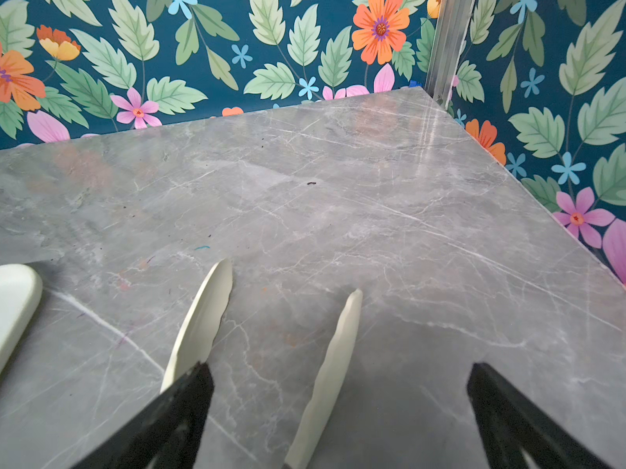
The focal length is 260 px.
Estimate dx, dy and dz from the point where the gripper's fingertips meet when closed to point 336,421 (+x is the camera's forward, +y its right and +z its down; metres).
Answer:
(0.056, 0.005, 0.051)

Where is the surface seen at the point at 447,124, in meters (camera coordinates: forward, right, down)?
(0.323, 0.175, -0.134)

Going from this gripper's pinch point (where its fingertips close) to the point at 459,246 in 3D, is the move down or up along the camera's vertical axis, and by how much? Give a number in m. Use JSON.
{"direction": "up", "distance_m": 0.038}

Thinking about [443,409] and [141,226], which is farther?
[141,226]

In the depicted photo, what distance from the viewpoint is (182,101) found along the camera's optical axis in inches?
16.12

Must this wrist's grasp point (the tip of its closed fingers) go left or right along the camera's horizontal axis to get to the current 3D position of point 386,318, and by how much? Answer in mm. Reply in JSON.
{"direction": "right", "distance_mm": 44}

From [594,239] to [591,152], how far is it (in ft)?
0.27

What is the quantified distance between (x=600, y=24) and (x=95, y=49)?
549mm

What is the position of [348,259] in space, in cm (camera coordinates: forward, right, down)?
(21.7, 3.1, 1.9)

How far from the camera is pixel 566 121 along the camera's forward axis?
245 millimetres

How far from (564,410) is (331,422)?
131 mm

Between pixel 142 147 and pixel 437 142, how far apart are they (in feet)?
1.22

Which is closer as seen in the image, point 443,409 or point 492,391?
point 492,391

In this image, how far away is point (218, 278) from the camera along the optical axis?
0.631 feet

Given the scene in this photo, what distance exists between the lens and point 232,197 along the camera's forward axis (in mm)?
282

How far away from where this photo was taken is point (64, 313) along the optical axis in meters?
0.22

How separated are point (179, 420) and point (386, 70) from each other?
47.4 centimetres

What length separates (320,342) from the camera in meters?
0.18

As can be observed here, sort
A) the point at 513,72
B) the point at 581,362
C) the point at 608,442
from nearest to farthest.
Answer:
the point at 608,442 → the point at 581,362 → the point at 513,72

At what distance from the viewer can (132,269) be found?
239mm

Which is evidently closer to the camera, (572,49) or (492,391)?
(492,391)

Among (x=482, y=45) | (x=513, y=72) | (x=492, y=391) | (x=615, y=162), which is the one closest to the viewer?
(x=492, y=391)

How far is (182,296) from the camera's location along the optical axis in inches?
8.50

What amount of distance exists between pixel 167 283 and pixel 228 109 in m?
0.30

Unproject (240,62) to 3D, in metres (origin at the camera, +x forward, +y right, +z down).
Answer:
(0.383, -0.101, -0.231)

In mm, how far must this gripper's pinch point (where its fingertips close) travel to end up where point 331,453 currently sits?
78

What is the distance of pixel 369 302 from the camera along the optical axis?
19.2 centimetres
